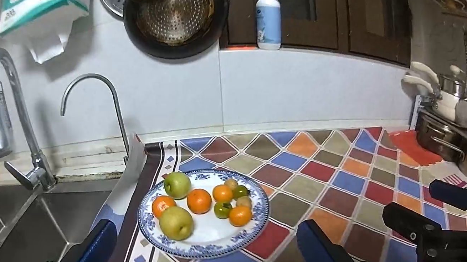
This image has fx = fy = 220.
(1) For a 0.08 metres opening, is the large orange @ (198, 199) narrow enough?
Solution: yes
